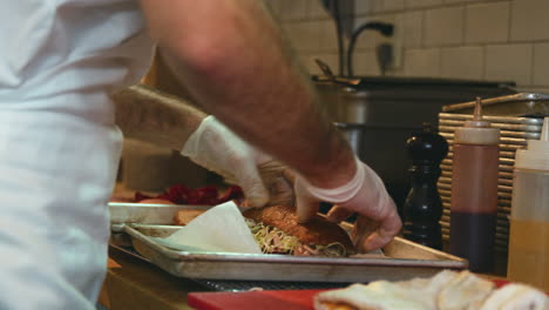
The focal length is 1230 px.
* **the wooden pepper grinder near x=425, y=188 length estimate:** 17.5 centimeters.
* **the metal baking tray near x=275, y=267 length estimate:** 43.8 centimeters.
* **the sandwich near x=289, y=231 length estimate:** 24.6 centimeters.
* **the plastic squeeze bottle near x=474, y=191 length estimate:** 24.0 centimeters.
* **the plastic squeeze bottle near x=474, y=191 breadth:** 6.2 centimeters.
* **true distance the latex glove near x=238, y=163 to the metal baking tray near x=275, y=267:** 35.5 centimeters.
